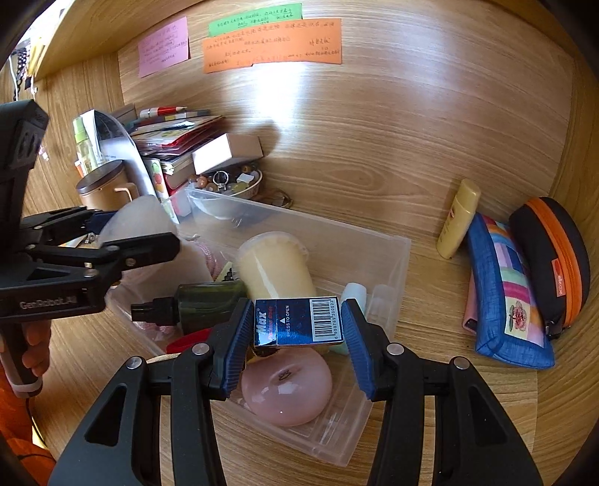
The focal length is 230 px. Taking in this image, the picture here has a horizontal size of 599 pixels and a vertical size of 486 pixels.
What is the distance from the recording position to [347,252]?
0.204 m

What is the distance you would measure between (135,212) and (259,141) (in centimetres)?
23.0

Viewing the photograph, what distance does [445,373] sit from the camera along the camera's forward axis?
0.208 feet

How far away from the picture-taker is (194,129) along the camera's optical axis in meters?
0.257

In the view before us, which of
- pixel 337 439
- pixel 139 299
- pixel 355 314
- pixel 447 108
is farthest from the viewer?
pixel 447 108

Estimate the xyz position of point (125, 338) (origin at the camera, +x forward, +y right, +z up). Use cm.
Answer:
(18.3, -18.1, -9.5)

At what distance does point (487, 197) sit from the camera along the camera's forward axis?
0.224 m

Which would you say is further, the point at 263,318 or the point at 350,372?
the point at 350,372

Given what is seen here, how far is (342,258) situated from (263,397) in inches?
5.48

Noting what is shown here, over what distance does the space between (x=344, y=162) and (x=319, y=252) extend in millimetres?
143

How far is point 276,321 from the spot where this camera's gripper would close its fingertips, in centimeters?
1.7

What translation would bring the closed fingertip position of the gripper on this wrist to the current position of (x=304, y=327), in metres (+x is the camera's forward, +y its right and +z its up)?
(-0.013, 0.004, -0.005)

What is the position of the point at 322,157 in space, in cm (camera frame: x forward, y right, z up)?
(29.5, 3.7, 12.4)

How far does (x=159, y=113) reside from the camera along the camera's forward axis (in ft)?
0.932

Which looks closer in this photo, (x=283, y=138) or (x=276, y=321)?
(x=276, y=321)

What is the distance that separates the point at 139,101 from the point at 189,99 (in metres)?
0.158

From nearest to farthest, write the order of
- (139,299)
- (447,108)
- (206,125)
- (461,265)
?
1. (139,299)
2. (447,108)
3. (461,265)
4. (206,125)

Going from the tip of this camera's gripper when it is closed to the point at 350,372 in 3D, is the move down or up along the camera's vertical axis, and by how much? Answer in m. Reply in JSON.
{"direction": "down", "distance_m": 0.066}

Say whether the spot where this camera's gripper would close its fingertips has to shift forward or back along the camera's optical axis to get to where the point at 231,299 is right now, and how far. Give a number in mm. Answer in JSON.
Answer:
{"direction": "forward", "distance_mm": 29}

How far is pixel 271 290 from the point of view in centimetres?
16.3

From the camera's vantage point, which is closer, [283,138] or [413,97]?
[413,97]

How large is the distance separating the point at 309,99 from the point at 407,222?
0.707ft

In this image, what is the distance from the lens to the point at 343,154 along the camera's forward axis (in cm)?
28.3

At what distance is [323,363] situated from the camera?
0.139 m

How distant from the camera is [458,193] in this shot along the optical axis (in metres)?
0.219

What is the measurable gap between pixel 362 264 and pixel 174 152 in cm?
26.4

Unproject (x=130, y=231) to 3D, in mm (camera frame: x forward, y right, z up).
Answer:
(127, -111, 11)
